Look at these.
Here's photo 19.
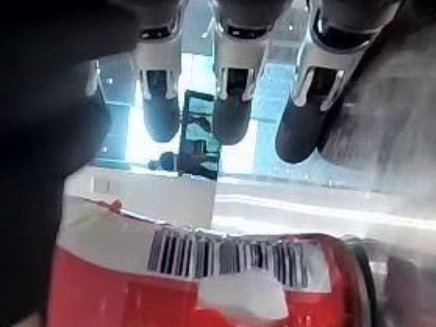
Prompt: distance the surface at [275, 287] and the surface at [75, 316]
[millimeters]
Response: 49 millimetres

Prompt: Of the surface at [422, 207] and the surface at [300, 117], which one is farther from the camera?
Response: the surface at [300, 117]

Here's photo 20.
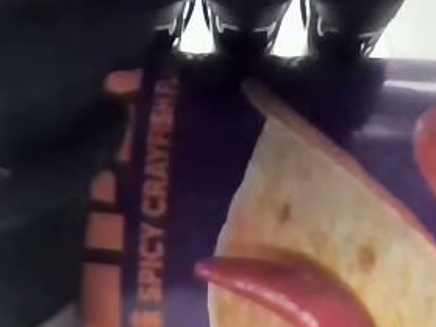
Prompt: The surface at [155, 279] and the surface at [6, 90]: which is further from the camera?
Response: the surface at [155, 279]

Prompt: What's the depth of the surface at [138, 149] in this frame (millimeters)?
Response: 72 millimetres

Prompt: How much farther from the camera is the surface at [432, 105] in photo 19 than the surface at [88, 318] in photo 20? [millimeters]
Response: 50 millimetres

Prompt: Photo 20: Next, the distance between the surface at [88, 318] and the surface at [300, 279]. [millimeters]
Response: 33 millimetres

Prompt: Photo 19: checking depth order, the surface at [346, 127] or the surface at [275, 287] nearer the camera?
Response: the surface at [275, 287]

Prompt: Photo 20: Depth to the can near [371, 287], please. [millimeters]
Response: 73 millimetres

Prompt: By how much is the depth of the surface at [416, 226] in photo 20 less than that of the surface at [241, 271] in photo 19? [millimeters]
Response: 43 millimetres

